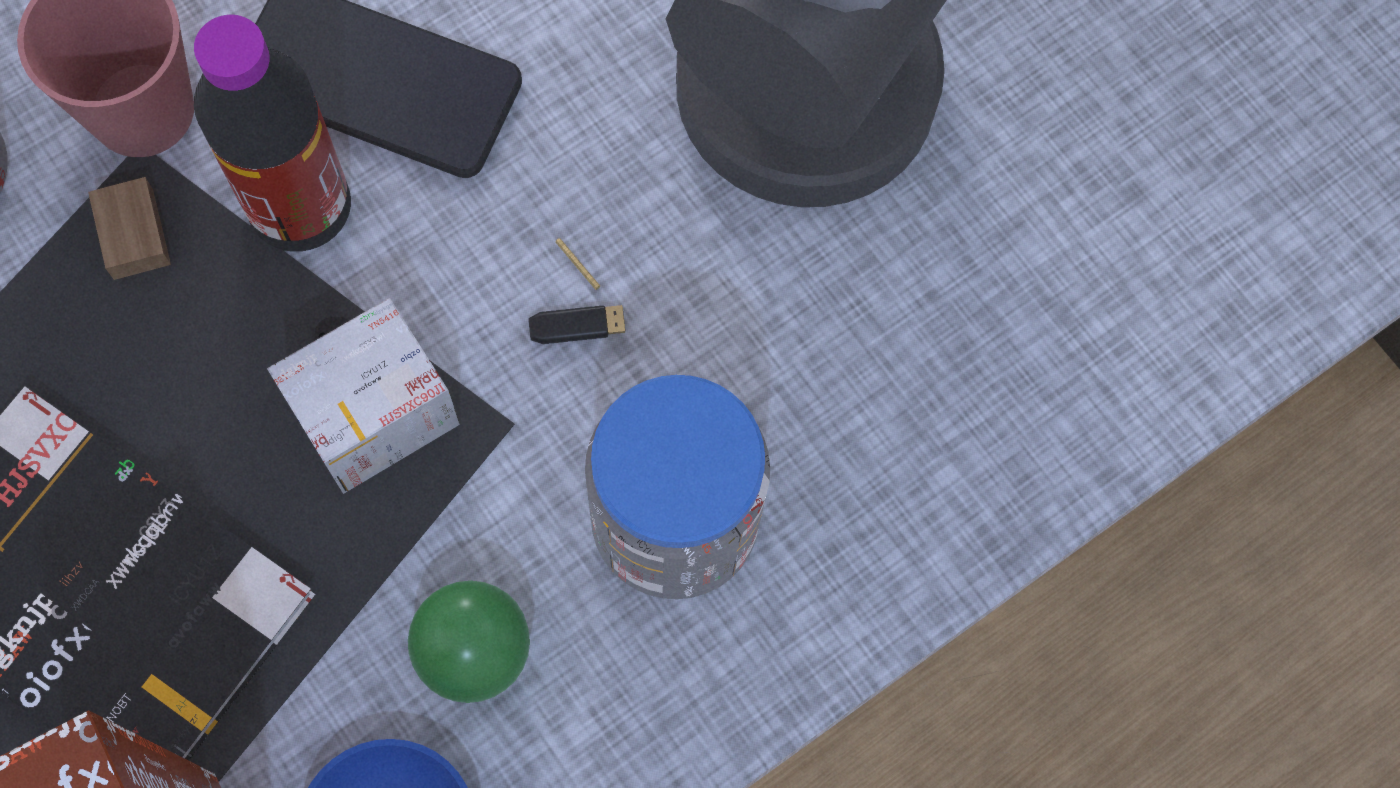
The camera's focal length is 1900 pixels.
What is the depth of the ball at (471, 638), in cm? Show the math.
Real size ≈ 5.6 cm
Edges: (426, 685), (512, 598)
Apparent size = √((512 − 426)² + (685 − 598)²) = 122 px
Distance from the camera = focal length × real size ÷ apparent size = 1900 × 5.6 ÷ 122 = 87.2 cm
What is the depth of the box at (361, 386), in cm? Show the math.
Real size ≈ 7.4 cm
Edges: (329, 332), (404, 457)
Apparent size = √((404 − 329)² + (457 − 332)²) = 146 px
Distance from the camera = focal length × real size ÷ apparent size = 1900 × 7.4 ÷ 146 = 96.3 cm
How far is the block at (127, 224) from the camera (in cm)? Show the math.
Real size ≈ 4.7 cm
Edges: (118, 184), (139, 272)
Apparent size = √((139 − 118)² + (272 − 184)²) = 90 px
Distance from the camera = focal length × real size ÷ apparent size = 1900 × 4.7 ÷ 90 = 99.2 cm
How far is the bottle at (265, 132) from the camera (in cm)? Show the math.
Real size ≈ 5.2 cm
Edges: (216, 157), (318, 106)
Apparent size = √((318 − 216)² + (157 − 106)²) = 114 px
Distance from the camera = focal length × real size ÷ apparent size = 1900 × 5.2 ÷ 114 = 86.7 cm
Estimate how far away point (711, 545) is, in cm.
83.6
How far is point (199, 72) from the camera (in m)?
1.007
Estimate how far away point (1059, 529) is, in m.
0.944
